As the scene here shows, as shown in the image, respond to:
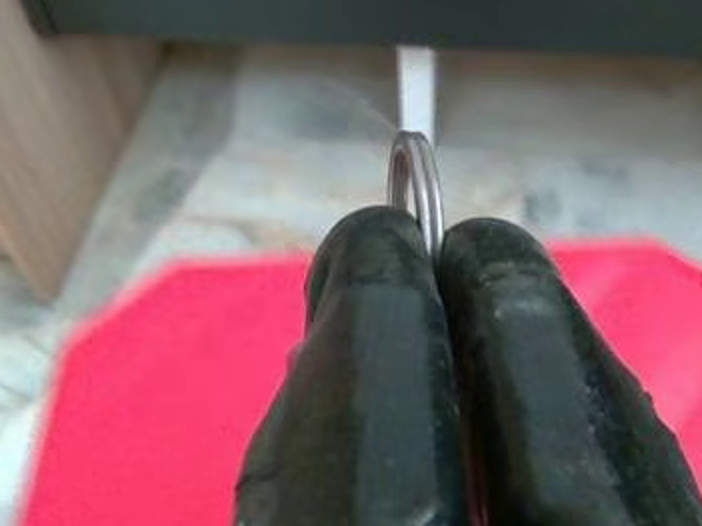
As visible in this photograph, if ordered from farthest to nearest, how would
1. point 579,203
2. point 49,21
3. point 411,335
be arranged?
point 579,203 > point 49,21 > point 411,335

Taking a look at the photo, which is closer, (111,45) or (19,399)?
(19,399)

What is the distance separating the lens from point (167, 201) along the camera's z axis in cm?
98.4

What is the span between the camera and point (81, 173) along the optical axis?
922 mm

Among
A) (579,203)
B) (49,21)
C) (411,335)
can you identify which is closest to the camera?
(411,335)

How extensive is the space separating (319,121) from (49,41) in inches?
13.70

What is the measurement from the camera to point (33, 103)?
822 millimetres

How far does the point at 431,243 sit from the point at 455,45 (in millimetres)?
704

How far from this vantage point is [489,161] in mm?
985

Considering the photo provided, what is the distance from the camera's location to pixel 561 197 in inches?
36.95

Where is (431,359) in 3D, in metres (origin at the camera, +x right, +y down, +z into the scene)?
(0.006, 0.007, 0.062)

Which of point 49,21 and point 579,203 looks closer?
point 49,21

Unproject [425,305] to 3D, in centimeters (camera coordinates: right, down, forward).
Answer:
(0.6, 0.4, 6.8)

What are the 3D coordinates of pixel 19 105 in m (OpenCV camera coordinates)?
(-0.319, -0.152, 0.796)

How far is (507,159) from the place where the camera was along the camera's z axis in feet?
3.233

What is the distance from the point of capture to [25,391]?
0.825m

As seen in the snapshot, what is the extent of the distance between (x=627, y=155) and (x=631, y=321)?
0.757m

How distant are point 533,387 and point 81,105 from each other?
924mm

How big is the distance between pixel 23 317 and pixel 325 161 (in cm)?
38.7

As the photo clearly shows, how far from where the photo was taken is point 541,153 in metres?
0.989

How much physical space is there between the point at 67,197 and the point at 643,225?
0.643 metres

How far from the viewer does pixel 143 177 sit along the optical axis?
101.2cm

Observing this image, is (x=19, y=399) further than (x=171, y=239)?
No
